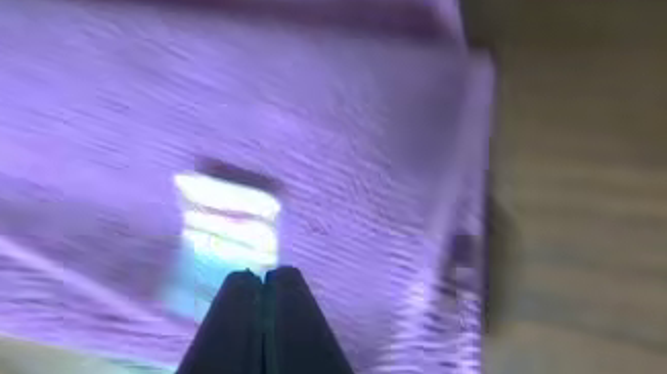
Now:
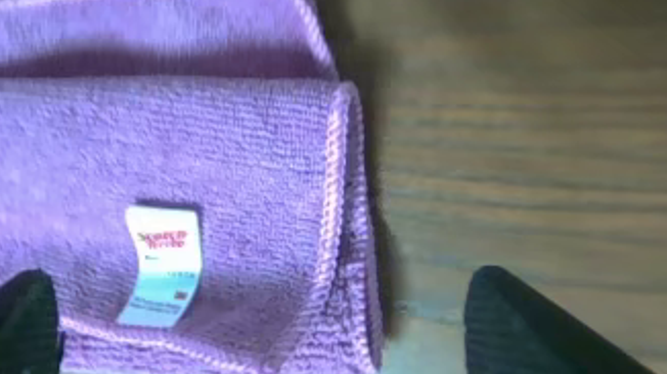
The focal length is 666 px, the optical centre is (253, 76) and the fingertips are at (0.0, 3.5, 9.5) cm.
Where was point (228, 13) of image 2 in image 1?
out of view
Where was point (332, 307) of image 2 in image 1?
[437, 318]
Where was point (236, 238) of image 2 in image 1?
[311, 223]
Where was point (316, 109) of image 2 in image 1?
[446, 81]
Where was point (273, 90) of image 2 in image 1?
[394, 51]
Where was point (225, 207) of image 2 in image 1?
[303, 182]
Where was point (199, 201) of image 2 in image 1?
[274, 170]
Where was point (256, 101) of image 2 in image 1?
[372, 59]
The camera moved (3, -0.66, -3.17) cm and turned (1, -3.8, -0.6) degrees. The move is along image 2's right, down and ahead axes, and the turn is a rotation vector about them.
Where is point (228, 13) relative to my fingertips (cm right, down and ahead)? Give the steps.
In image 1: out of view, so can't triangulate
Estimated depth ≈ 19.9 cm
Right of the camera = (x − centre x) × depth ÷ focal length = (228 − 253) × 19.9 ÷ 666 = -0.7 cm
Down from the camera = (y − centre y) × depth ÷ focal length = (13 − 76) × 19.9 ÷ 666 = -1.9 cm
Offset = (right, down, depth) − fingertips = (-0.7, -1.9, 19.9) − (0.0, 3.5, 9.5) = (-0.7, -5.4, 10.4) cm
Between the fingers? no
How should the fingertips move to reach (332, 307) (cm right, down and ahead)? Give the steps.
In image 1: (437, 318)
Lens distortion: small
Without the rotation = (437, 318) rotated by (-1, 3.8, 0.6) degrees = (484, 339)
Parallax in x = 484 − 332 = 152 px
Pixels from centre = 484 − 253 = 231 px
Depth = (focal length × move right − pixels from centre × move ahead) ÷ parallax = (666 × 3 − 231 × (-3.17)) ÷ 152 = (1998 − (-732.27)) ÷ 152 = 2730.27 ÷ 152 = 18.0 cm
Right of the camera = (x − centre x) × depth ÷ focal length = (332 − 253) × 18.0 ÷ 666 = 2.1 cm
Down from the camera = (y − centre y) × depth ÷ focal length = (307 − 76) × 18.0 ÷ 666 = 6.2 cm
Offset = (right, down, depth) − fingertips = (2.1, 6.2, 18.0) − (0.0, 3.5, 9.5) = (2.1, 2.7, 8.5) cm
Between the fingers? no
